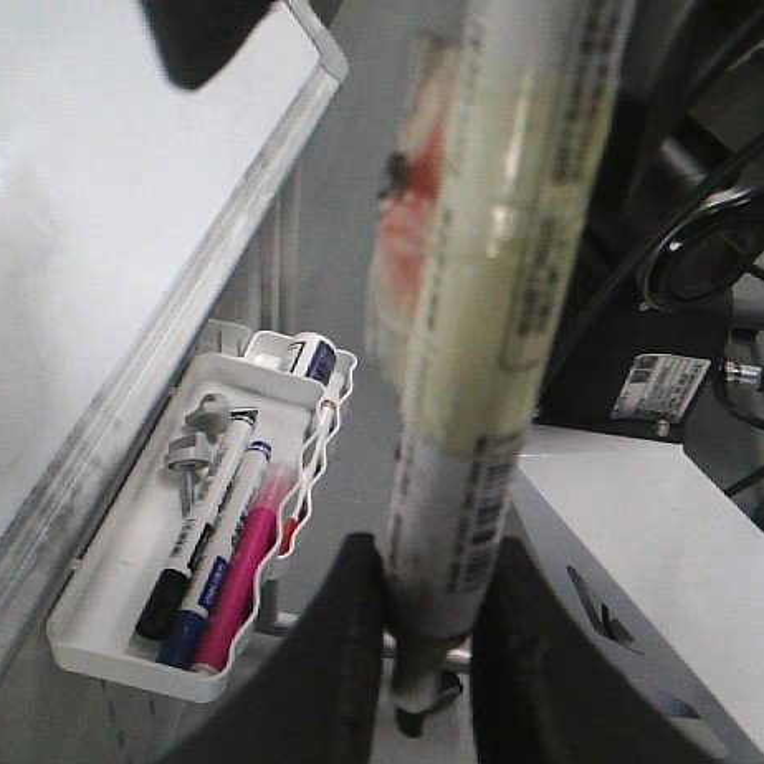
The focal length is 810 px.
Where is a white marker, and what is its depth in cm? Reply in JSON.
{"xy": [485, 283], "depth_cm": 7.2}
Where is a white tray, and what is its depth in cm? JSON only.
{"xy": [119, 611], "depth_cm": 40.1}
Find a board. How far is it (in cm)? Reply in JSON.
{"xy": [52, 248], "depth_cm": 28.8}
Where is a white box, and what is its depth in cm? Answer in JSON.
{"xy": [700, 611], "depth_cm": 42.9}
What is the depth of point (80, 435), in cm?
27.2
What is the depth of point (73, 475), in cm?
26.4
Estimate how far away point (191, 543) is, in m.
0.428
